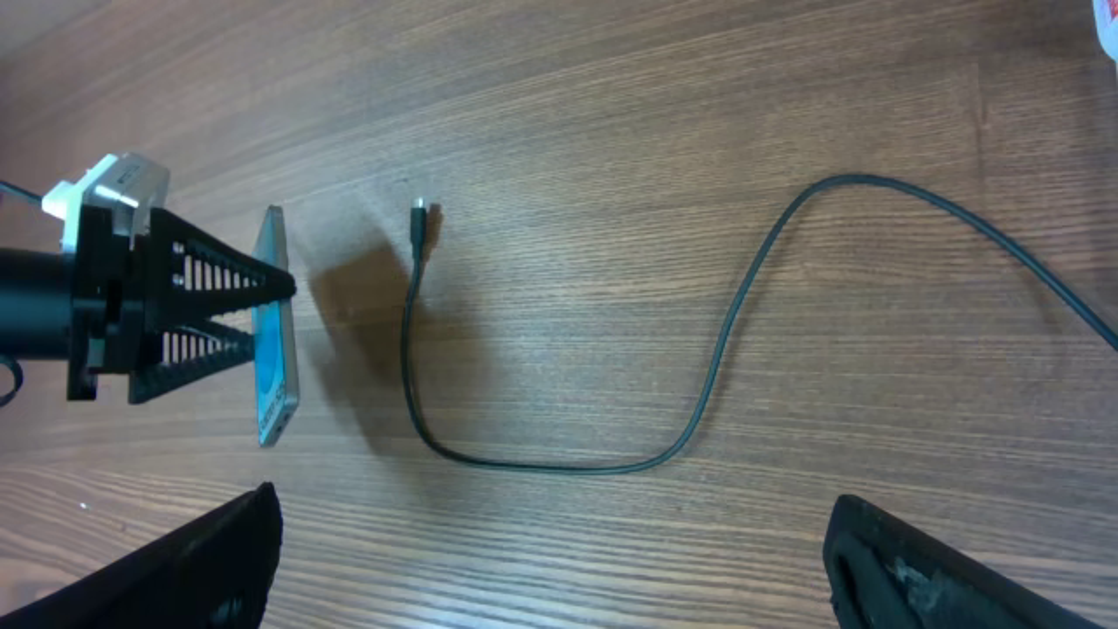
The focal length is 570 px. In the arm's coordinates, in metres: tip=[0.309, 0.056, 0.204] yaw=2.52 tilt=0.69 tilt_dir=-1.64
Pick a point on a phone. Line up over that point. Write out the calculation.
Phone: pixel (271, 341)
Spot straight below the gripper: (721, 438)
Error right in the picture ≈ -0.246 m
Error up in the picture ≈ 0.050 m
Picture right, in the arm's axes = (cos(yaw), sin(yaw)) = (cos(2.52), sin(2.52)) = (-0.813, 0.582)
Picture up, in the arm's axes = (-sin(yaw), cos(yaw)) = (-0.582, -0.813)
Move = error right · picture right + error up · picture up = -0.246 · (-0.813, 0.582) + 0.050 · (-0.582, -0.813) = (0.171, -0.184) m
New position = tip + move = (0.309, 0.056) + (0.171, -0.184) = (0.480, -0.128) m
Distance to move = √(0.171² + (-0.184)²) = 0.251 m
Already lined up (within 0.02 m)? 0.251 ≥ 0.02, so no
